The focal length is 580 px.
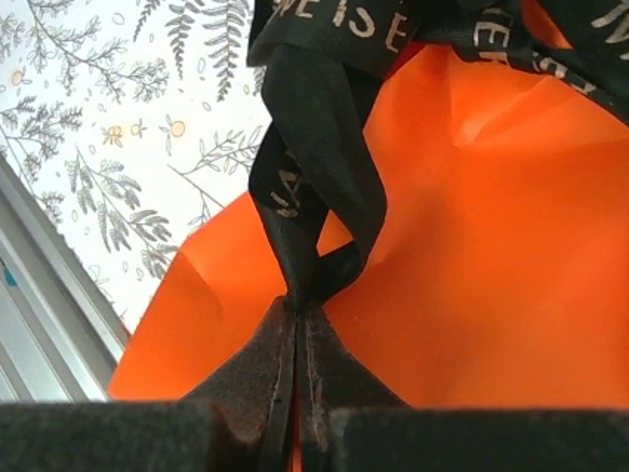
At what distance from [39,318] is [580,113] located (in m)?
0.281

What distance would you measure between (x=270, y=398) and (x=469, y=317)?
0.083 m

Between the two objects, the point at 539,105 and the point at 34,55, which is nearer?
the point at 539,105

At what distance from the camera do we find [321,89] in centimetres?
14.3

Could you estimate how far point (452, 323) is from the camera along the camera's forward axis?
152 millimetres

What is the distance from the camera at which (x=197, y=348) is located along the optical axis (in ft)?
0.501

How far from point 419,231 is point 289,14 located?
6.7 centimetres

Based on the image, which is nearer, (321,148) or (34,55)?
(321,148)

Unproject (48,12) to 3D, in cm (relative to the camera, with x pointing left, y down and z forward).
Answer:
(16.1, -13.5, 34.6)

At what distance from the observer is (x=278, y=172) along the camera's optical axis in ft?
0.462

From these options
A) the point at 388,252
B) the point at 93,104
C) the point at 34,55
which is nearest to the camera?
the point at 388,252

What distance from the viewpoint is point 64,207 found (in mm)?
315

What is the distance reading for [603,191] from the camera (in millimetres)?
150

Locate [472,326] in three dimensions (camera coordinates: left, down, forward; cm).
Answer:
(-4.1, 2.3, 15.1)

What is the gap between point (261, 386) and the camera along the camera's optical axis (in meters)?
0.088

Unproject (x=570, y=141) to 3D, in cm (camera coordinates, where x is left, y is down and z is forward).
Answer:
(-6.8, -2.5, 15.6)

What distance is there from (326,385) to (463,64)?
4.61 inches

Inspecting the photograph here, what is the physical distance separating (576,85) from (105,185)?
0.236m

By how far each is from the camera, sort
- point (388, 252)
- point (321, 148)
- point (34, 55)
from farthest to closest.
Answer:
point (34, 55) > point (388, 252) > point (321, 148)

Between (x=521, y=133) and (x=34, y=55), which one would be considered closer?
(x=521, y=133)

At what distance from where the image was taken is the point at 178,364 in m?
0.153

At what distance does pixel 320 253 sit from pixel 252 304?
2.2cm

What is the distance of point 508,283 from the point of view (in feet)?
0.501
